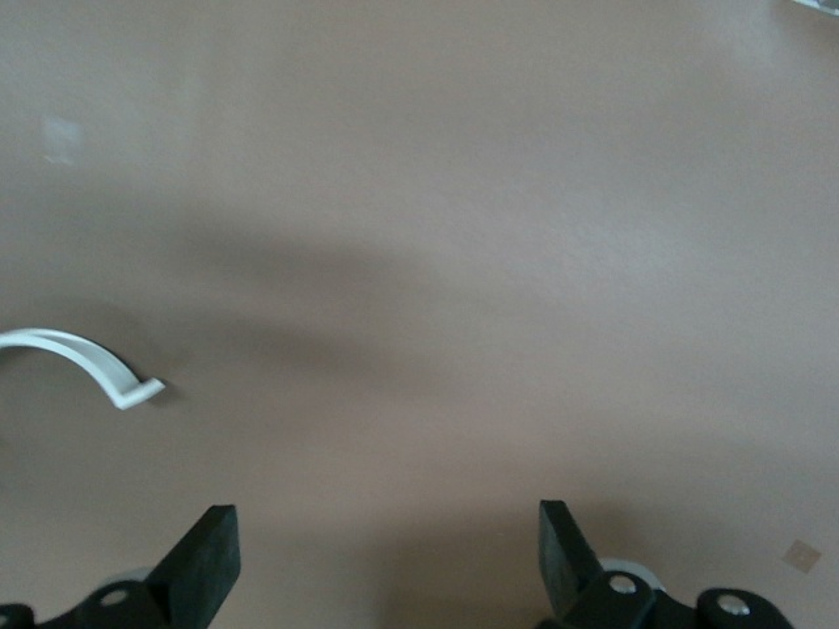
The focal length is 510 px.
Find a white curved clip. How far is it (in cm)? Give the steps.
Position in the image: (93, 361)
Endpoints: (15, 329), (151, 398)
Size in the image = sqrt((151 - 15)^2 + (398 - 329)^2) = 153 px
True size ≈ 11.6 cm
Distance = focal length * true size / size in the image = 510 * 11.6 / 153 = 38.7 cm
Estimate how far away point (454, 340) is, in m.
0.401
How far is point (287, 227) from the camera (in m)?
0.381
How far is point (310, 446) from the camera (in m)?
0.412
